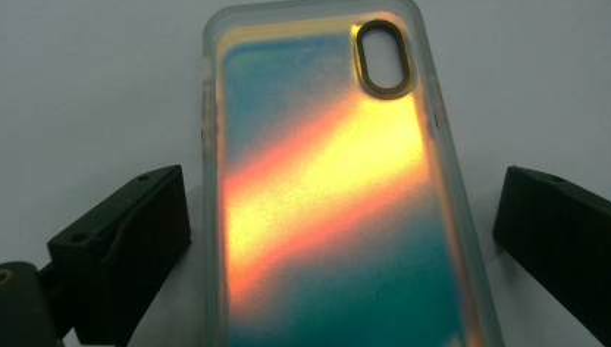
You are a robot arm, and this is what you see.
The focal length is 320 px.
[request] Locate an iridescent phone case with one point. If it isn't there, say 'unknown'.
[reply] (326, 196)
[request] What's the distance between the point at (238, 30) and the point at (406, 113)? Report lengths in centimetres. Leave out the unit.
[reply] 6.9
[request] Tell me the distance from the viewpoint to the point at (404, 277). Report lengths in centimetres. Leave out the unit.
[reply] 9.1
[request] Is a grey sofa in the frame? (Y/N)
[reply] N
